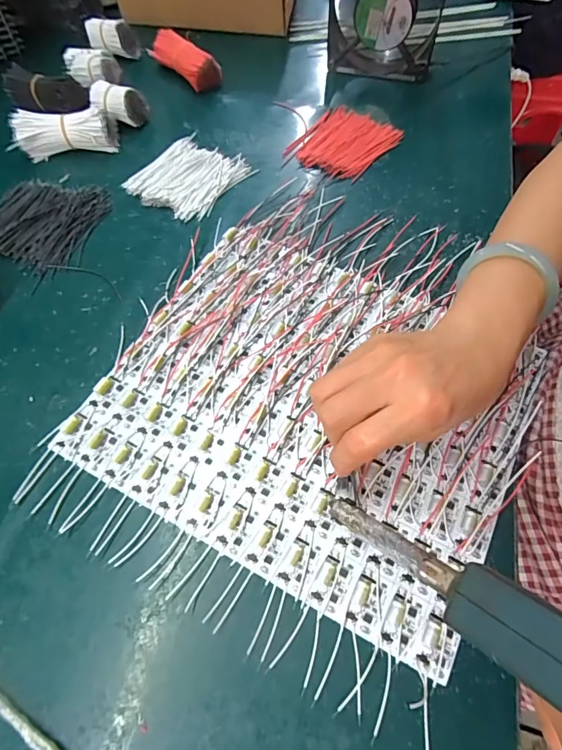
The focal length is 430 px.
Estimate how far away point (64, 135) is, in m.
0.41
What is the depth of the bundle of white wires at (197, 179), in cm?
42.5
